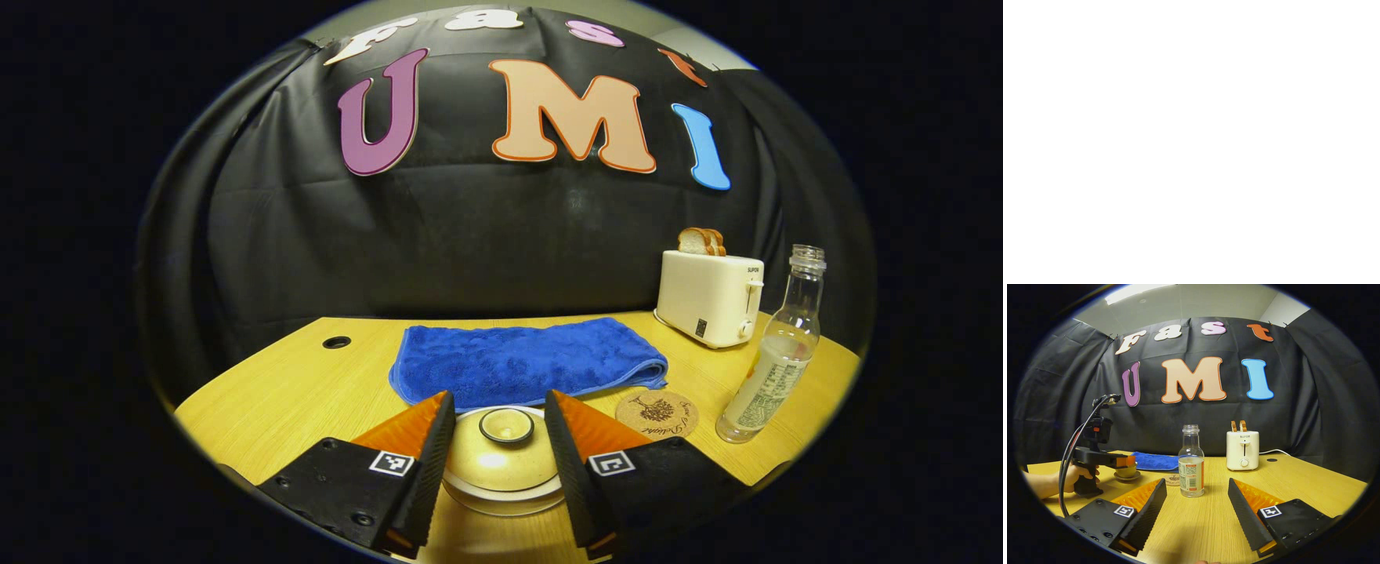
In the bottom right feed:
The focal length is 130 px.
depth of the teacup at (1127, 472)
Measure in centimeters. Approx. 33.3 centimeters.
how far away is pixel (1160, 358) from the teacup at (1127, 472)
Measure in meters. Approx. 0.791 meters.
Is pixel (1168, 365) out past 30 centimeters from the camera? Yes.
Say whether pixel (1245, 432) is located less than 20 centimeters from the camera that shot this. No.
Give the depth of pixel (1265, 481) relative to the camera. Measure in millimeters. Approx. 310 millimeters.
